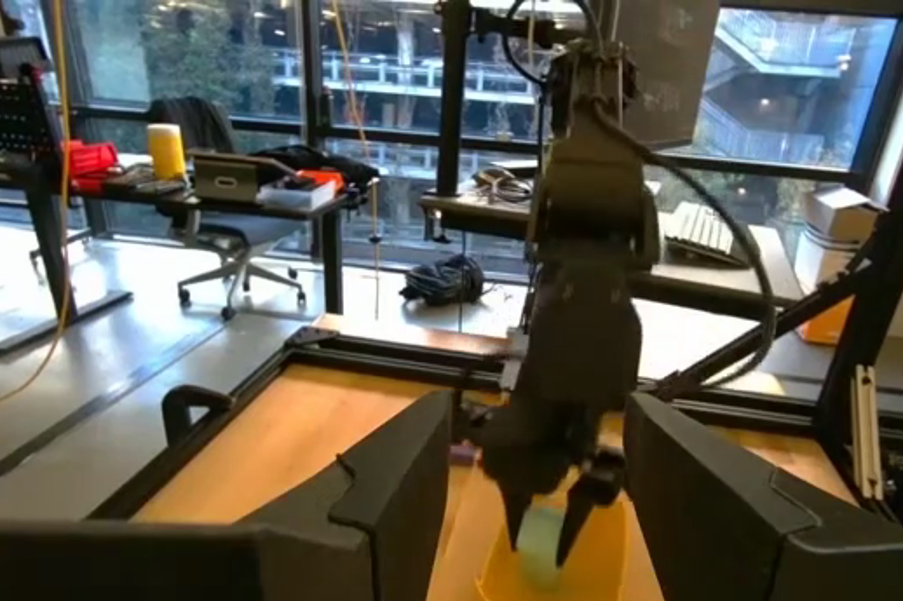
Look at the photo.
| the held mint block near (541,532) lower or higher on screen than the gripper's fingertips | lower |
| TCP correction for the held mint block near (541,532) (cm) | right by 3, down by 24 |
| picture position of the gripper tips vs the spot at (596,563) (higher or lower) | higher |
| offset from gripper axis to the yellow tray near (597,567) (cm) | right by 8, down by 29 |
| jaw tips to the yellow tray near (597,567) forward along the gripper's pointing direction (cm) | 27 |
